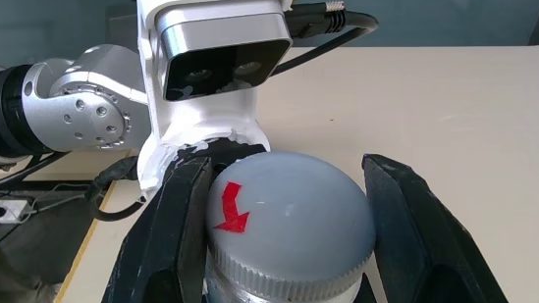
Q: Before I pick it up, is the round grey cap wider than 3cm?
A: Yes
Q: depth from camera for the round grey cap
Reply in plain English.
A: From where the picture was taken, the round grey cap is about 10.3cm away.
